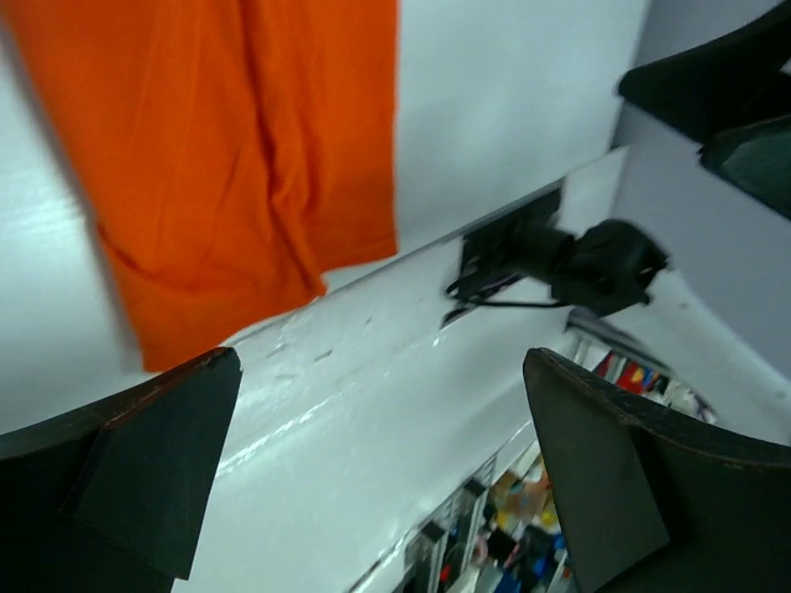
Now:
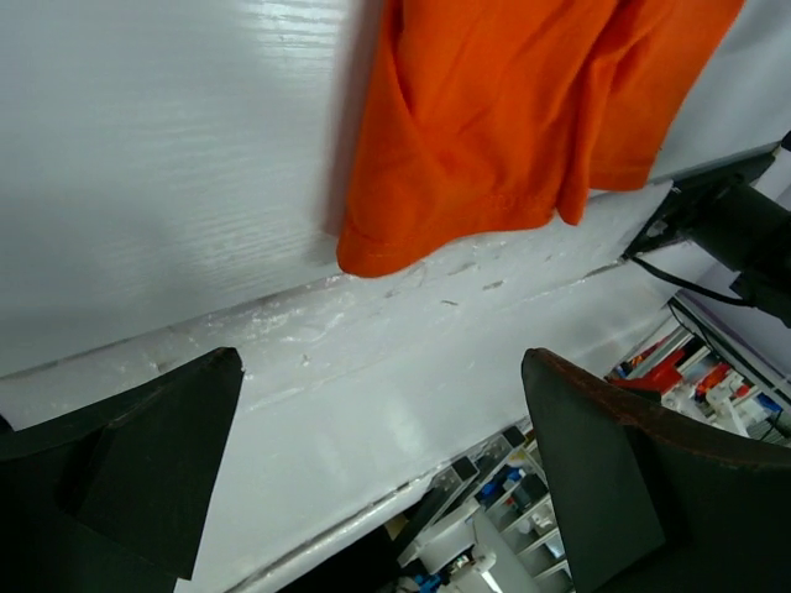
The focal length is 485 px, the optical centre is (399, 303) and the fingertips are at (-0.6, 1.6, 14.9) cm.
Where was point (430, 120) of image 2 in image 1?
[162, 267]
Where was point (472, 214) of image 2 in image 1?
[247, 309]
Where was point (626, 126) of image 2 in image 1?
[347, 222]
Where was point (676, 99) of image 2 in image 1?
[384, 192]
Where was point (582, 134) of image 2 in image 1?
[293, 242]
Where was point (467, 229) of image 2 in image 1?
[248, 320]
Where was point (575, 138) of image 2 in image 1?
[291, 246]
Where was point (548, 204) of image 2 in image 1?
[301, 288]
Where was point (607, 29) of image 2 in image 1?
[270, 176]
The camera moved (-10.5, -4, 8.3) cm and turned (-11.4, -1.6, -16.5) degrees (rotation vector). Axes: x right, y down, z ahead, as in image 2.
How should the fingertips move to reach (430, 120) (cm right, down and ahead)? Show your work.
Same point in image 1: (162, 267)
Lens distortion: small
Corrected for the turn = (162, 267) rotated by (11.4, 1.6, 16.5) degrees = (202, 102)
Shift in x = 202 - 430 = -228 px
Pixels from centre = 202 - 399 = -197 px
Depth = (focal length · move right - pixels from centre · move ahead) / shift = (485 · (-10.5) - (-197) · 8.3) / (-228) = (-5092.5 - (-1635.1)) / (-228) = -3457.4 / (-228) = 15.2 cm
Right of the camera = (x - centre x) · depth / focal length = (430 - 399) · 15.2 / 485 = 1.0 cm
Down from the camera = (y - centre y) · depth / focal length = (120 - 303) · 15.2 / 485 = -5.7 cm
Offset = (right, down, depth) - fingertips = (1.0, -5.7, 15.2) - (-0.6, 1.6, 14.9) = (1.6, -7.3, 0.3) cm
Would closing now pinch that exact spot? no
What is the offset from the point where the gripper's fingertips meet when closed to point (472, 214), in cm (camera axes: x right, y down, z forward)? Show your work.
Same point in image 1: (247, 309)
Lens distortion: small
Corrected for the turn = (247, 309) rotated by (11.4, 1.6, 16.5) degrees = (276, 170)
Shift in x = 276 - 472 = -196 px
Pixels from centre = 276 - 399 = -123 px
Depth = (focal length · move right - pixels from centre · move ahead) / shift = (485 · (-10.5) - (-123) · 8.3) / (-196) = (-5092.5 - (-1020.9)) / (-196) = -4071.6 / (-196) = 20.8 cm
Right of the camera = (x - centre x) · depth / focal length = (472 - 399) · 20.8 / 485 = 3.1 cm
Down from the camera = (y - centre y) · depth / focal length = (214 - 303) · 20.8 / 485 = -3.8 cm
Offset = (right, down, depth) - fingertips = (3.1, -3.8, 20.8) - (-0.6, 1.6, 14.9) = (3.7, -5.4, 5.9) cm
Would closing now pinch that exact spot? no
